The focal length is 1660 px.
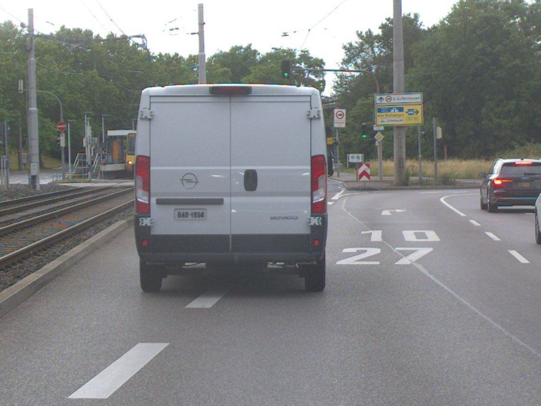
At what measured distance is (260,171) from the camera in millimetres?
16594

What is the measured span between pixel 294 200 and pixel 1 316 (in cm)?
361

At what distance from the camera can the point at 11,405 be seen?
31.1ft

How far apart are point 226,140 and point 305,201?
1.00 m

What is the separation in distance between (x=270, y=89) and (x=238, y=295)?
2.07 m

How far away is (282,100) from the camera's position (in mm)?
16611

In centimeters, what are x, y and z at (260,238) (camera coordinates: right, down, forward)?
(-10, 36, 1666)

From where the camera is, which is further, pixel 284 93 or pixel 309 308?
pixel 284 93

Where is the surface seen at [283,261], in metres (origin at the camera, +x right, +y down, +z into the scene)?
(0.13, 0.60, 16.97)

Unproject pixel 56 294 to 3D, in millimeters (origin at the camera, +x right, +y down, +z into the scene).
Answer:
(-2124, 902, 16542)

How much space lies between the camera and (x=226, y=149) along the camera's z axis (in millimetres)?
16616

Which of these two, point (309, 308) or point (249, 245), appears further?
point (249, 245)

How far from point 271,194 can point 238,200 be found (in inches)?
13.4

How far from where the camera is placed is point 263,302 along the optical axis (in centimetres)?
1561

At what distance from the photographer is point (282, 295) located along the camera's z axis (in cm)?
1642

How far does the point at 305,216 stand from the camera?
54.6 feet

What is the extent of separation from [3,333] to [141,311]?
83.7 inches

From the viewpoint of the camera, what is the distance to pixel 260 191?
54.6 feet

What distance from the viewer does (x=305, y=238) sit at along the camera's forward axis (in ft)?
54.5

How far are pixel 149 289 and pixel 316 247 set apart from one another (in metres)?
1.80
